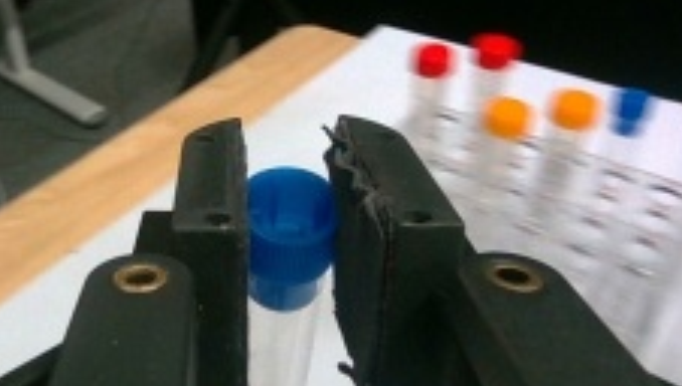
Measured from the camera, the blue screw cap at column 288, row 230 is 97 millimetres away.
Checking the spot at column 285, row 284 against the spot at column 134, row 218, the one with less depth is the spot at column 285, row 284.
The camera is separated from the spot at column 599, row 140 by 522 millimetres.
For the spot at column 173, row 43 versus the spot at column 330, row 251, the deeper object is the spot at column 173, row 43.
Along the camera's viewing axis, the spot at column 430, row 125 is 378 millimetres out.
